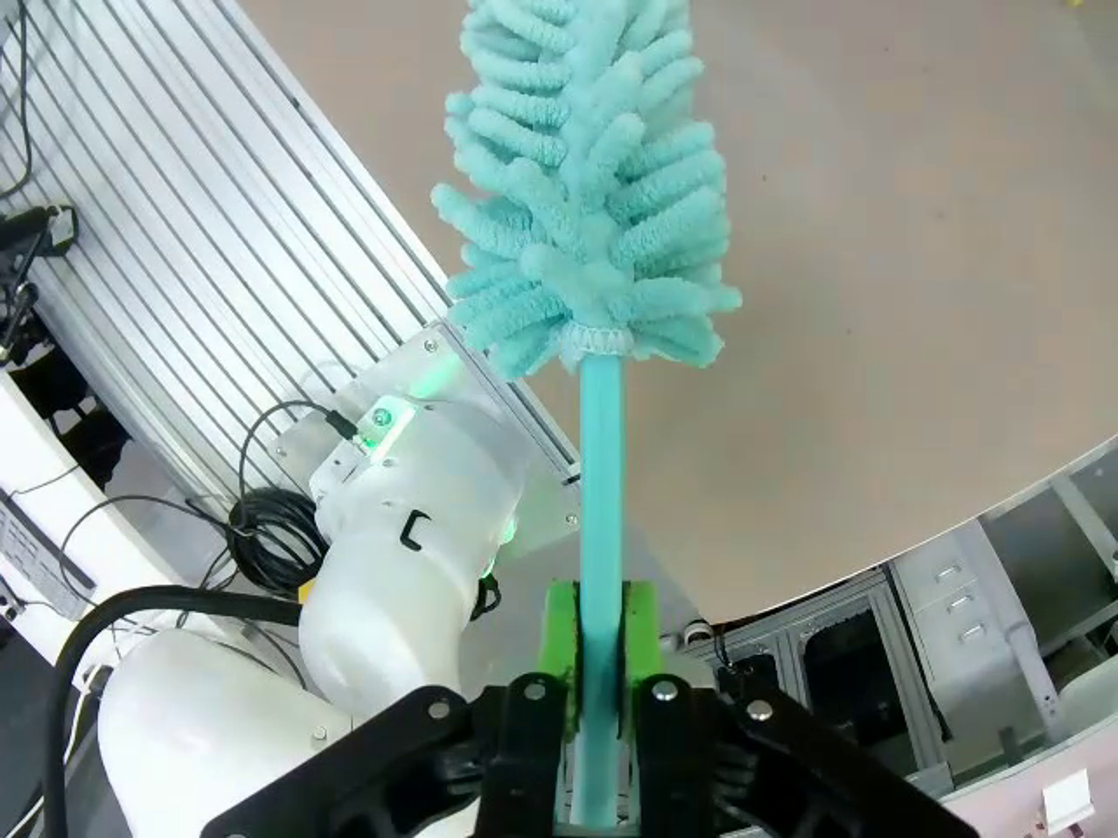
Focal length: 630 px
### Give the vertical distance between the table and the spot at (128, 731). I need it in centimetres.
23.4 centimeters

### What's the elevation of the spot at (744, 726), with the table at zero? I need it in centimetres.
27.8 centimeters

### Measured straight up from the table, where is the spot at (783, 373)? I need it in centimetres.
0.0 centimeters

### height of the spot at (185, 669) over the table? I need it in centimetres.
19.0 centimeters

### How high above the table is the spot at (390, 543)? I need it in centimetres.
3.8 centimeters

